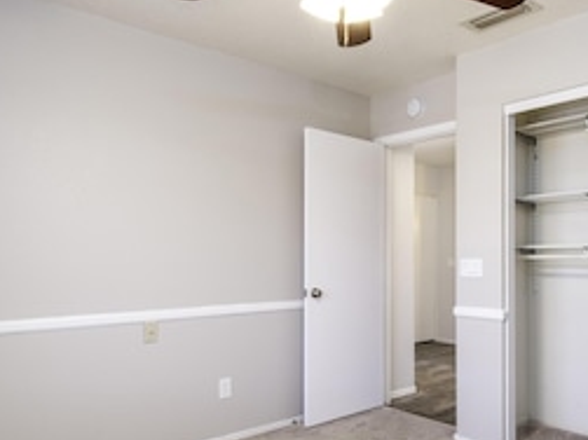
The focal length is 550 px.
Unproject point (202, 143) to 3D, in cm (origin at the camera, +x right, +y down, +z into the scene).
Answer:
(-50, -44, 356)

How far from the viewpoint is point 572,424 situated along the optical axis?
3.34m

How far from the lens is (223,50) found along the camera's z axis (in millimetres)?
3642

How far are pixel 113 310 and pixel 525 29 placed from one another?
2782 millimetres

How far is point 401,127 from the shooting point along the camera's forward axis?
13.7 feet

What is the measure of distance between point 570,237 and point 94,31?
308 centimetres

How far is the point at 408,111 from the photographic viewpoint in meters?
4.12

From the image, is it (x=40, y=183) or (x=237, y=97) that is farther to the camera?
(x=237, y=97)

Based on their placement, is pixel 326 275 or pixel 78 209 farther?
pixel 326 275

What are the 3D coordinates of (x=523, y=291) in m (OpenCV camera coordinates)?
(1.61, 0.50, 3.58)

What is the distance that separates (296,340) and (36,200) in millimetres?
1819

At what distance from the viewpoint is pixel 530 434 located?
3.36m

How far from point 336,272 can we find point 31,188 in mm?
1924

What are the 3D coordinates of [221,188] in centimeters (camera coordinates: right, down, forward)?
(-40, -17, 362)

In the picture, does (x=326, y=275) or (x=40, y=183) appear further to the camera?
(x=326, y=275)

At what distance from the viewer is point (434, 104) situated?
3923 mm

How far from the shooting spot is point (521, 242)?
3576 millimetres

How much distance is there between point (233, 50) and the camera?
143 inches

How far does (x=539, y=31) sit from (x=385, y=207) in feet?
5.43

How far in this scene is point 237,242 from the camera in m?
3.66

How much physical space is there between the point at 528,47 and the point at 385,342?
7.62ft
